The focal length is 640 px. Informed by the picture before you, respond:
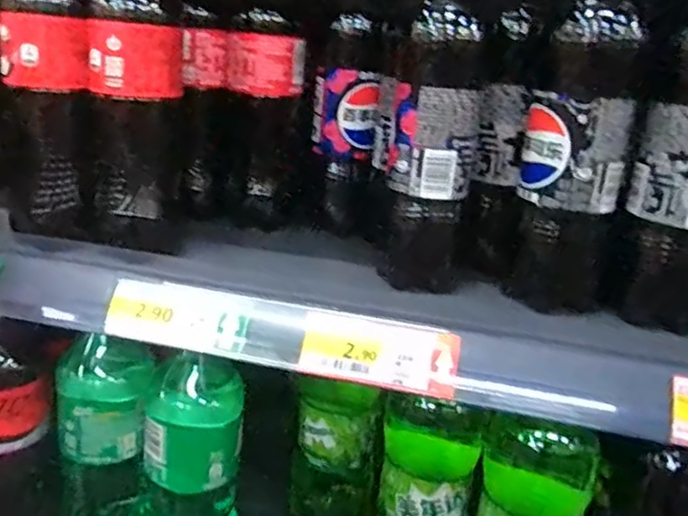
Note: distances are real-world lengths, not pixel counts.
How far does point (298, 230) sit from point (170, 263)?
0.135 metres

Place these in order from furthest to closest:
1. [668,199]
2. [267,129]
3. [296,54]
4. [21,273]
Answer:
[267,129] > [296,54] > [21,273] > [668,199]

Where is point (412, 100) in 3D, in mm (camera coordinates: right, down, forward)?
(44, -101, 412)

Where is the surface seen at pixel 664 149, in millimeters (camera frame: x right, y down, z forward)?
(193, -66, 396)

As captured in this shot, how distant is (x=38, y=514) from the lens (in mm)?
587

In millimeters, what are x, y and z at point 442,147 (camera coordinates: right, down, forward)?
(63, -71, 414)

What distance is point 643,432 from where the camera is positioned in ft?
1.241

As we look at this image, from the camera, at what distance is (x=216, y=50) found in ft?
1.677

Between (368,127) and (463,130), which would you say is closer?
(463,130)

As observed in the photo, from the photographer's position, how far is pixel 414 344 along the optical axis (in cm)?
40.2

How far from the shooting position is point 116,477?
58.7cm

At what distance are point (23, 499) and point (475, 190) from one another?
487mm

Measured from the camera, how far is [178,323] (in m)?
0.420

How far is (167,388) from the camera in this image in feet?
1.699

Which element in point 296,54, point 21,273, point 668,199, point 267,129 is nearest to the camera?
point 668,199

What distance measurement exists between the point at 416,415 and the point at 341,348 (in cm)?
14.4

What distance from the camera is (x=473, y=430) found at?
50.3 cm

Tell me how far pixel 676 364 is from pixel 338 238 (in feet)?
0.878

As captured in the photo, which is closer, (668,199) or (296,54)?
(668,199)

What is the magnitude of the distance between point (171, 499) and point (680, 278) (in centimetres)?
45.6

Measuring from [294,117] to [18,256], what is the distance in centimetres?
25.0

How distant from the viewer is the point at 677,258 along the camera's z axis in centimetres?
43.7

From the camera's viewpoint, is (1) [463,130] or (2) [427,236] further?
(2) [427,236]
